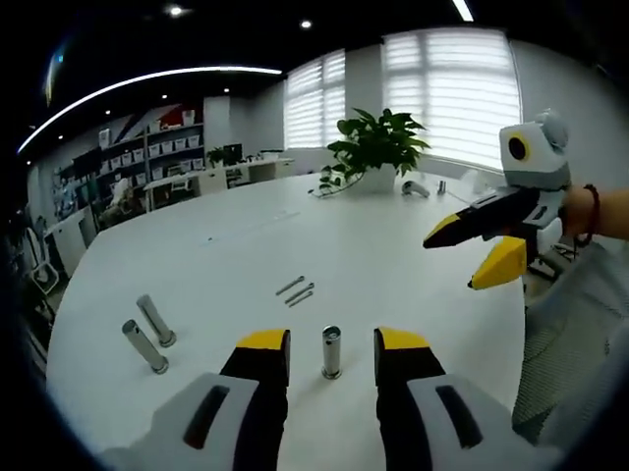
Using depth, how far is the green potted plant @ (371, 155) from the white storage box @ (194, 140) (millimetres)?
4737
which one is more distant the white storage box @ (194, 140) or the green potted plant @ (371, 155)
white storage box
